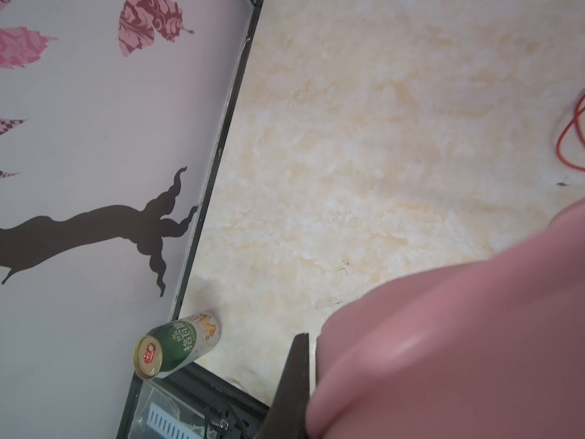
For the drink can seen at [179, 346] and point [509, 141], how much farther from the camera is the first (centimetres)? ~7.2 cm.
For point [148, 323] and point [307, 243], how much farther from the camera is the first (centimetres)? ~12.6 cm.
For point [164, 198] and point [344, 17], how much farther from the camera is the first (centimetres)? ~7.7 cm.
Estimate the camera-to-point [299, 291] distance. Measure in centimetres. ~40.9 cm.
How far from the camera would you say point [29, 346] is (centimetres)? ~37.6 cm.
